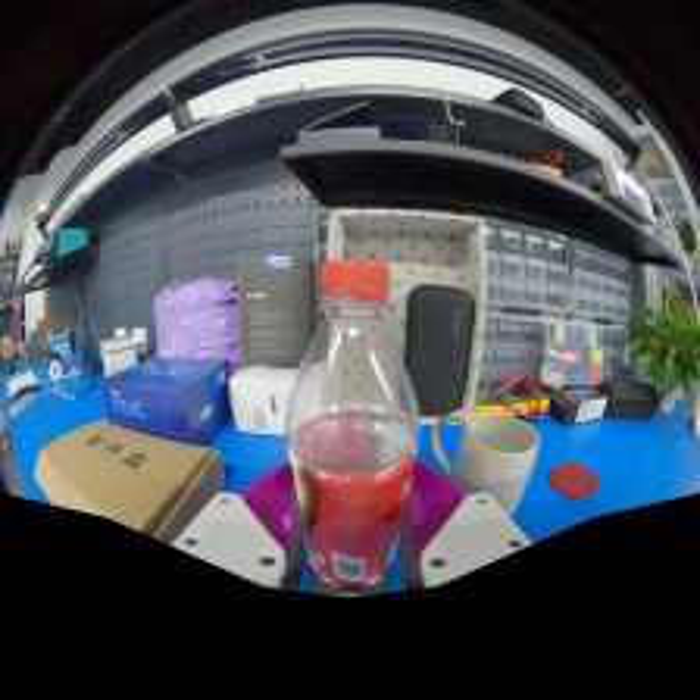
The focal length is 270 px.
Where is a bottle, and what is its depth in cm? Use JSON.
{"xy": [354, 420], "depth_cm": 9.4}
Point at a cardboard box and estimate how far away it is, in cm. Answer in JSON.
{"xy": [154, 485], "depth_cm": 17.0}
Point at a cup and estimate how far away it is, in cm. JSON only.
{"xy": [498, 454], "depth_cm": 18.2}
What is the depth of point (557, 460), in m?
0.29
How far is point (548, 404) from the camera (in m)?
0.42
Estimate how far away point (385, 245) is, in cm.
46.1
